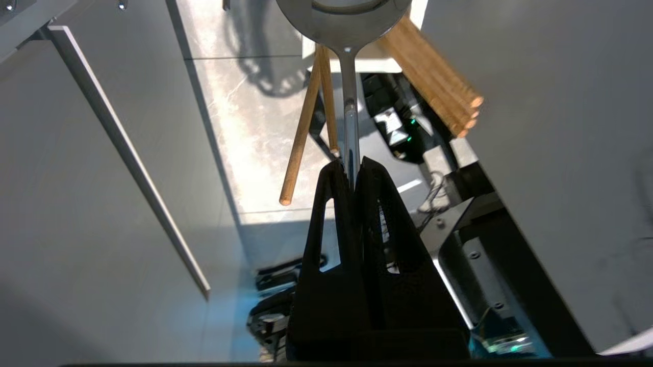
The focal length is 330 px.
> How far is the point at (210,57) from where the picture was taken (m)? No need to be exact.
0.81 meters
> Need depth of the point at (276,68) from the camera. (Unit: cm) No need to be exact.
86 centimeters
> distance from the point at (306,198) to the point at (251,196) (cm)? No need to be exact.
20 centimeters
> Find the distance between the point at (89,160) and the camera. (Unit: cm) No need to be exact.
40 centimeters
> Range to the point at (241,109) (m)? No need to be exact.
0.93 meters
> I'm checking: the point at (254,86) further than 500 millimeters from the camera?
Yes
